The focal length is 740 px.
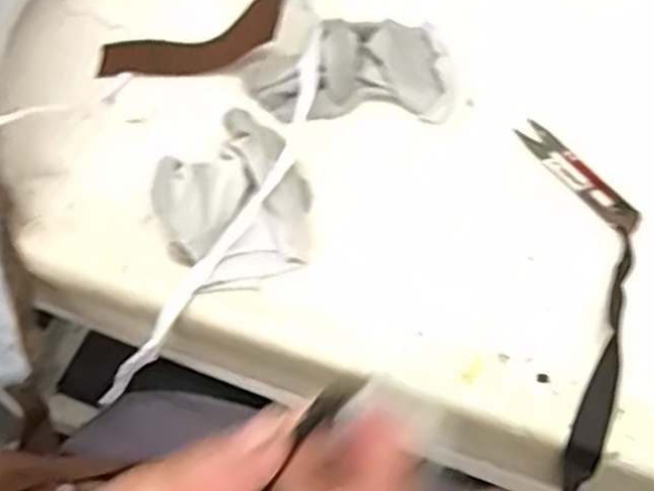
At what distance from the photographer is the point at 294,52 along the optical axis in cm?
49.7

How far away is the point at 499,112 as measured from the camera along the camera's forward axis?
1.605ft

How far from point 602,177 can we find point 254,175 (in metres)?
0.216

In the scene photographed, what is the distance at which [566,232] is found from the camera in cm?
43.8

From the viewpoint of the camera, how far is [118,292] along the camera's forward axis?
0.430 meters

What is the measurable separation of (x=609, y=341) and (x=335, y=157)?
0.191 meters

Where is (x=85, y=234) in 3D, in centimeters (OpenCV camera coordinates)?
(-14.1, -0.6, 43.3)

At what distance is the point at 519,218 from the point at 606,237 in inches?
2.04

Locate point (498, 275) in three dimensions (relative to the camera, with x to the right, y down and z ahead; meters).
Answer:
(0.099, 0.018, 0.425)

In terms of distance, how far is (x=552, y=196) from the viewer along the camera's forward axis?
0.452m

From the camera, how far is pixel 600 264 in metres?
0.426

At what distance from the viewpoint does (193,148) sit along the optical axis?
0.458 m

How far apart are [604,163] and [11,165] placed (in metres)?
0.366

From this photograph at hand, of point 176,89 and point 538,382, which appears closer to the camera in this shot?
point 538,382

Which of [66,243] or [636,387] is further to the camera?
[66,243]

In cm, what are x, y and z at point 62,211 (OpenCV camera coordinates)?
(-15.6, -2.0, 44.1)

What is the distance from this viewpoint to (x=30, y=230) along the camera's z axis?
43.1 cm

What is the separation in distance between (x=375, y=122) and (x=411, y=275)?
109 mm

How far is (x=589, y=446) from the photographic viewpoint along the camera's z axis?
0.369 meters

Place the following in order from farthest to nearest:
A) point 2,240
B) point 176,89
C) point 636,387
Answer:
point 176,89, point 2,240, point 636,387

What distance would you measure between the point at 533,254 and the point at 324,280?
0.408ft

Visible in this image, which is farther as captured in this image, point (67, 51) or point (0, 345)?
point (67, 51)

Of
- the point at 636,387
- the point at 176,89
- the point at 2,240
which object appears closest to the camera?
the point at 636,387
